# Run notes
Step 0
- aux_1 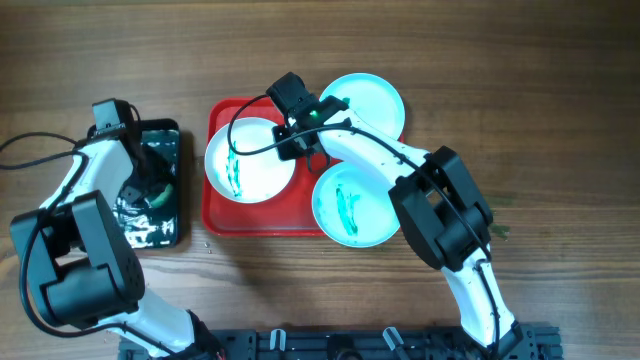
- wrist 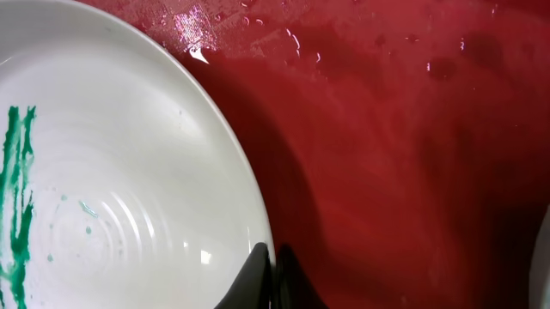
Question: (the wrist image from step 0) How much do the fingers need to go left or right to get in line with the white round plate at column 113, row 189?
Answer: Left: 64 mm.

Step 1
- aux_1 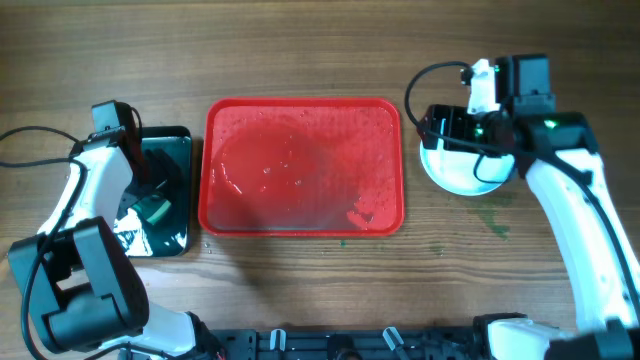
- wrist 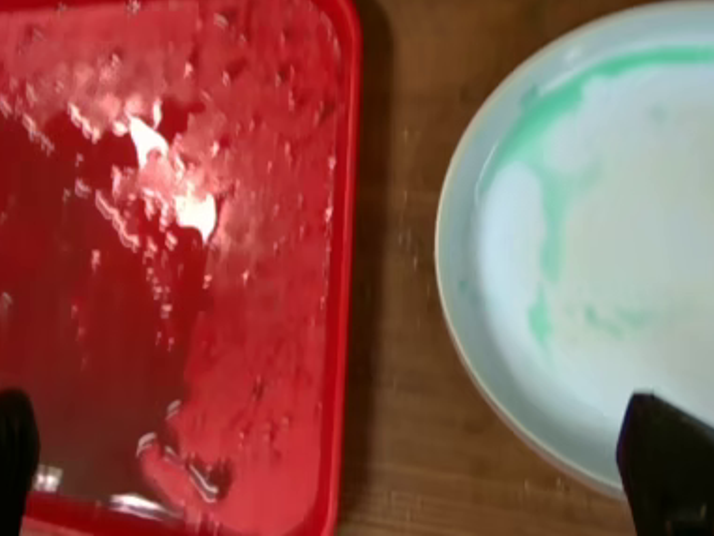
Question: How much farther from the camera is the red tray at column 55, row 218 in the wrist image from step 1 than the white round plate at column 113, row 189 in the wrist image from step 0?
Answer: 224 mm.

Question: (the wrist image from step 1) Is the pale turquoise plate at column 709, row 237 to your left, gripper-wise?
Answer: No.

